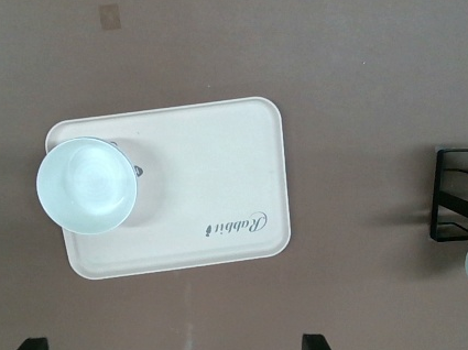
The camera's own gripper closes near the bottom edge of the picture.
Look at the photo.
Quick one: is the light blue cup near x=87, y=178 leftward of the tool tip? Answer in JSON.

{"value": true}

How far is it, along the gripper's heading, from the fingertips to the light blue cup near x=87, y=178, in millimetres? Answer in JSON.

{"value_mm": 392}

